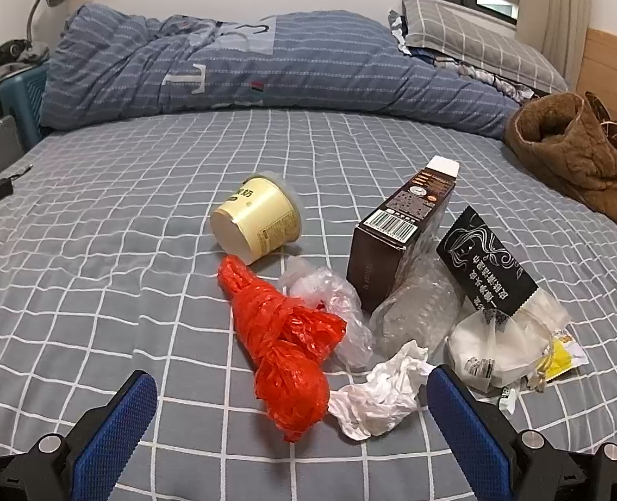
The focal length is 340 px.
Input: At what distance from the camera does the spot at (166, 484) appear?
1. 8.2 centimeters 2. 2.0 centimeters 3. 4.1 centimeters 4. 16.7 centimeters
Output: 4
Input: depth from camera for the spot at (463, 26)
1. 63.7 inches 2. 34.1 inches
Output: 2
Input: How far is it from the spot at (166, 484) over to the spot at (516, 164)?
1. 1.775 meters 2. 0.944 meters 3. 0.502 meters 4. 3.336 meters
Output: 2
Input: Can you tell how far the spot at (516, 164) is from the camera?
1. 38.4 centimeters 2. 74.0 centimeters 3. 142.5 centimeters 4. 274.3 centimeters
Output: 2
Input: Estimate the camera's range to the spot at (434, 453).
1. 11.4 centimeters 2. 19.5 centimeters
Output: 2
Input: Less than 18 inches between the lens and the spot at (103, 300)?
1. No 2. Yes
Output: 2
